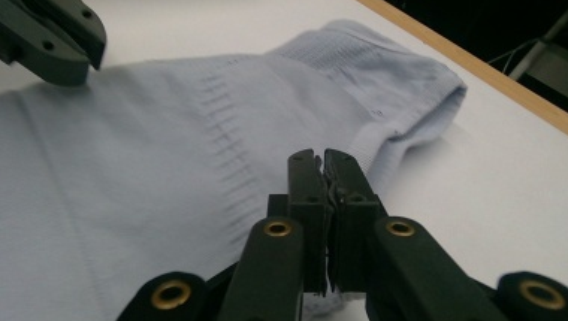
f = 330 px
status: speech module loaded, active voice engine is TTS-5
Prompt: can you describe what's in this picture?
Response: a black gripper with brass-coloured rings is in front of a pale blue-grey piece of clothing lying on a white table with a wooden edge, and part of another black gripper shows at the top left.

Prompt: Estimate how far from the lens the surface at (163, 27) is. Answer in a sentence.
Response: The surface at (163, 27) sits about 270 mm away.

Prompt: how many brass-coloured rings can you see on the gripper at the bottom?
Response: four rings

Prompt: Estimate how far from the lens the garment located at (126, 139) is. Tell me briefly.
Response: Somewhere near 142 mm.

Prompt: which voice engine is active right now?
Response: the active voice engine is TTS-5.

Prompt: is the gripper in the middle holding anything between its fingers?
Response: no, its fingers look closed with nothing clearly held between them.

